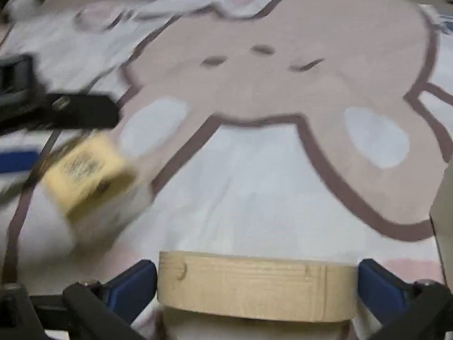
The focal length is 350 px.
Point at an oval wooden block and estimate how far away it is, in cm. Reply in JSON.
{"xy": [245, 287], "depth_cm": 11.8}
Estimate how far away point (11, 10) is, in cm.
71.0
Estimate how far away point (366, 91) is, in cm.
27.0
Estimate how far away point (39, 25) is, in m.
0.42
